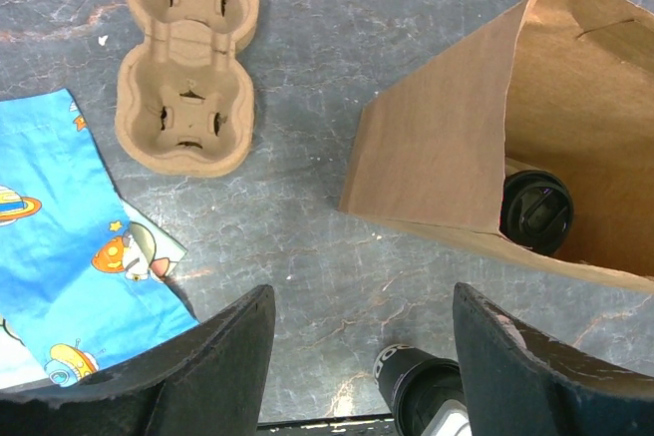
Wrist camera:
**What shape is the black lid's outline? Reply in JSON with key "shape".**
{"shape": "round"}

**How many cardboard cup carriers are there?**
One

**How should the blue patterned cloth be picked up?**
Pinch a fold or edge and lift gently

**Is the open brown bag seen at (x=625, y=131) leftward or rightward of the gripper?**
The lateral correction needed for the open brown bag seen at (x=625, y=131) is to the right.

